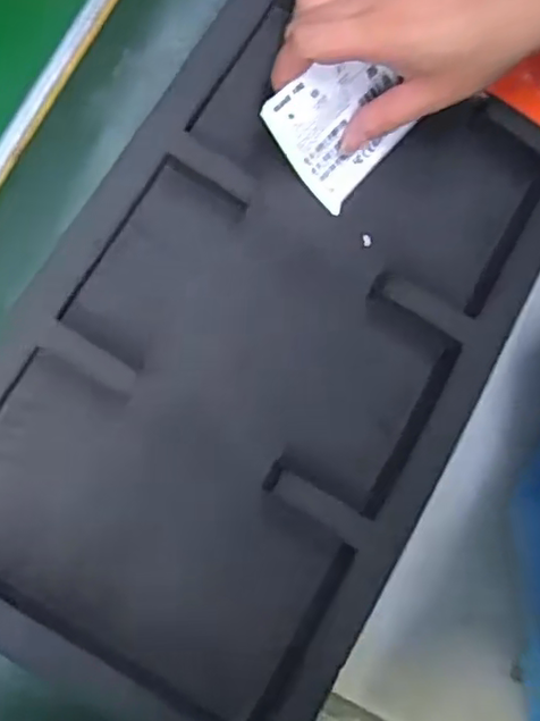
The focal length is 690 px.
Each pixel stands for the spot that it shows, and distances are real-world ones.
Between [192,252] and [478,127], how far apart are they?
0.181m

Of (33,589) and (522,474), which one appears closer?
(33,589)

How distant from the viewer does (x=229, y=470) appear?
364 mm

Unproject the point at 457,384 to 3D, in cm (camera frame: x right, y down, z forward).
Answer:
(9.4, 1.0, 36.9)

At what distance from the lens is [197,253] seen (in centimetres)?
35.4

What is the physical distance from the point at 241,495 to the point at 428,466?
9.5 cm

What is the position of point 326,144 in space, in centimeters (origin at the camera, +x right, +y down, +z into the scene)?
(3.0, -11.9, 37.0)

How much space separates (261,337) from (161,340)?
0.175 ft

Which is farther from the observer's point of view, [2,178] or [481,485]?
[481,485]

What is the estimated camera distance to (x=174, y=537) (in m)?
0.359

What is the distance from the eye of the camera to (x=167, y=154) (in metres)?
0.339

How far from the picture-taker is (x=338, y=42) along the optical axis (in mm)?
321

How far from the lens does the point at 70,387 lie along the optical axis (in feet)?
1.108

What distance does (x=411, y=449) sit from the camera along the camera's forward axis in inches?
14.45

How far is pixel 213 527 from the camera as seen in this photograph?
0.362 metres

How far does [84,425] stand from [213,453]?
2.66 inches

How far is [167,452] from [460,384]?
0.502 feet

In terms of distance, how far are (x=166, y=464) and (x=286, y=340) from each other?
0.297ft

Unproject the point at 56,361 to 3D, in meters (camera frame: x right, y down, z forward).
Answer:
(-0.105, 0.000, 0.332)

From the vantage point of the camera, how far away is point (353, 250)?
38.0 centimetres

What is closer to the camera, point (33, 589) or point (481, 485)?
point (33, 589)
